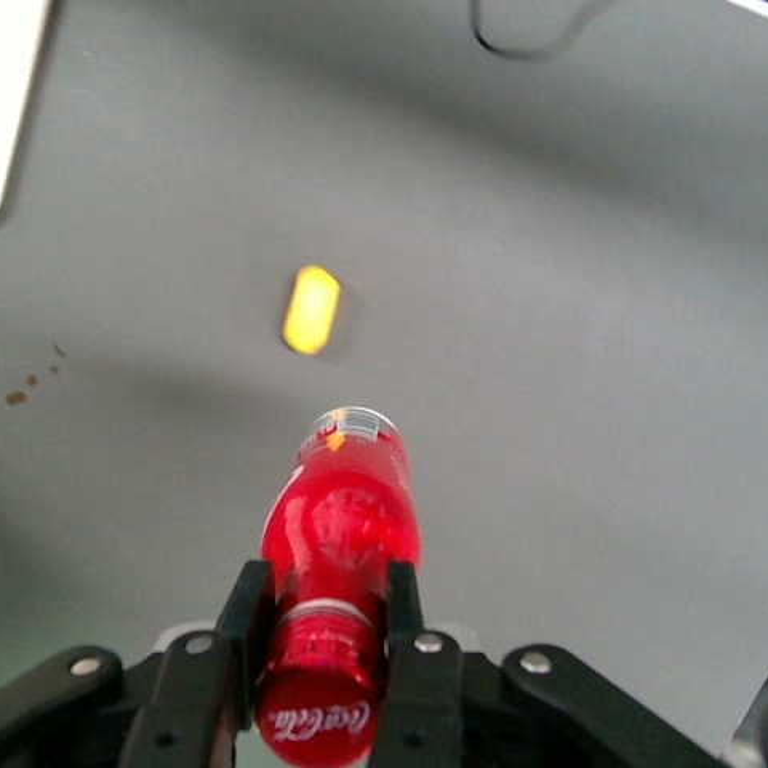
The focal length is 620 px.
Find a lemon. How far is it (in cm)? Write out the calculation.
Position in the image: (311, 309)
Edges: (301, 352), (322, 267)
Size in pixels = √((322 − 301)² + (352 − 267)²) = 88 px
Physical size ≈ 8.3 cm
Distance = focal length × physical size ÷ size in pixels = 620 × 8.3 ÷ 88 = 58.5 cm
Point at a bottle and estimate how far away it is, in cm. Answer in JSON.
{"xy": [336, 552], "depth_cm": 14.8}
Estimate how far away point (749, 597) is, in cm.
66.8
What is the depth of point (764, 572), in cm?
66.1
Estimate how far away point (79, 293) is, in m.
0.618
